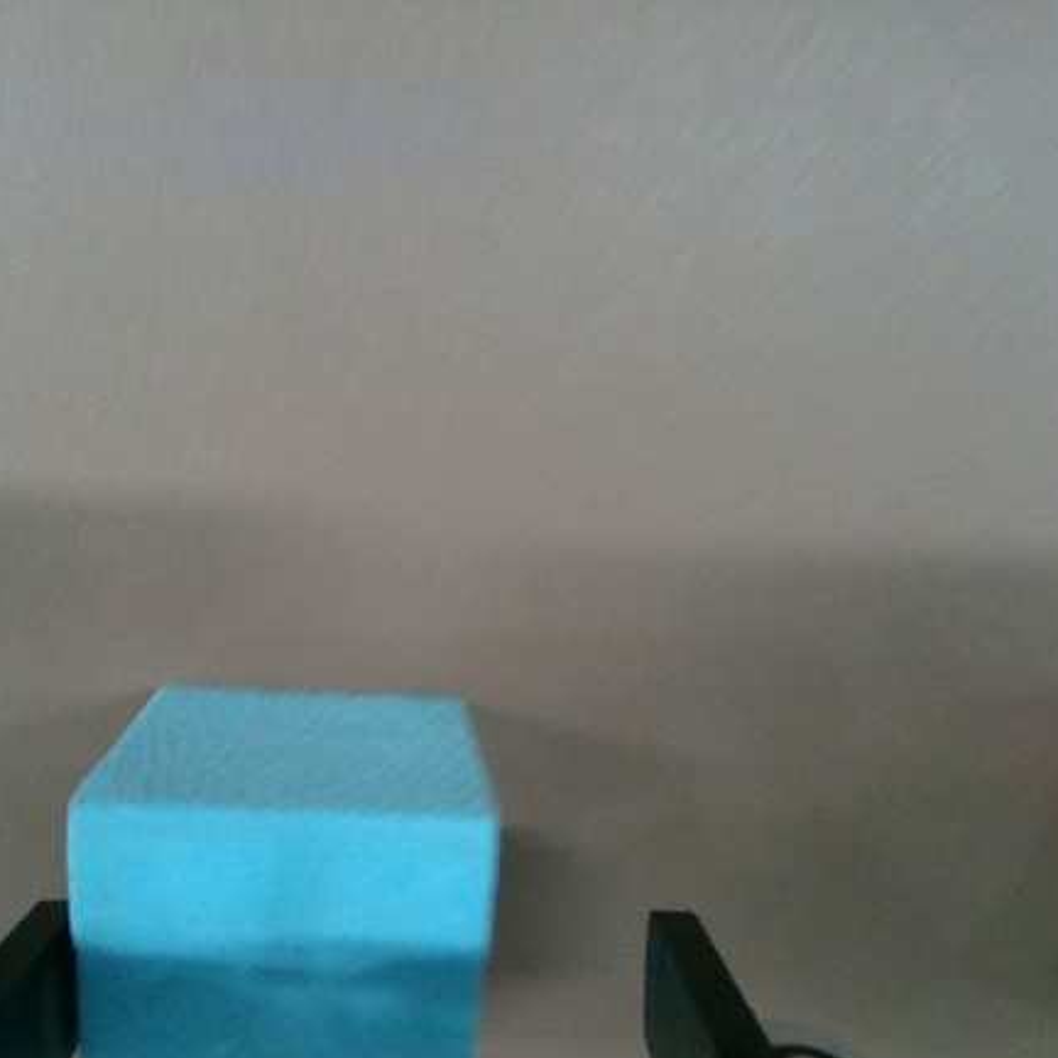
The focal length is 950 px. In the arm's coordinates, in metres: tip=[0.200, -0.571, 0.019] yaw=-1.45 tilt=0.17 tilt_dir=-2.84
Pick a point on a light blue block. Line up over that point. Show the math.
Light blue block: at (287, 833)
Going straight down, the gripper lands at: (369, 957)
Offset right in the picture ≈ -0.008 m
Offset up in the picture ≈ 0.040 m
Picture right, in the arm's axes = (cos(yaw), sin(yaw)) = (cos(-1.45), sin(-1.45)) = (0.121, -0.993)
Picture up, in the arm's axes = (-sin(yaw), cos(yaw)) = (0.993, 0.121)
Move = offset right × picture right + offset up × picture up = -0.008 × (0.121, -0.993) + 0.040 × (0.993, 0.121) = (0.039, 0.013) m
Goal = tip + move = (0.200, -0.571) + (0.039, 0.013) = (0.239, -0.558) m
Distance to move = √(0.039² + 0.013²) = 0.041 m
Already lined up (within 0.02 m)? 0.041 ≥ 0.02, so no
